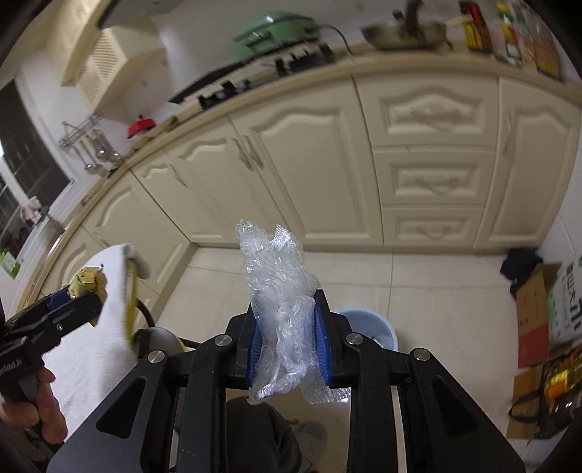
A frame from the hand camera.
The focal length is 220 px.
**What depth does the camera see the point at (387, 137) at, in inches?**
Approximately 20.8 inches.

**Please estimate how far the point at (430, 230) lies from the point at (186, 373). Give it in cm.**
Approximately 88.6 centimetres.

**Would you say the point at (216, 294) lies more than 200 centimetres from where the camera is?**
No.

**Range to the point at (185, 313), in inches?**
Approximately 45.0 inches.

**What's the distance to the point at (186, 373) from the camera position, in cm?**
Approximately 6.3 centimetres.

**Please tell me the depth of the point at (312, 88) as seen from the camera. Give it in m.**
Approximately 0.487 metres.

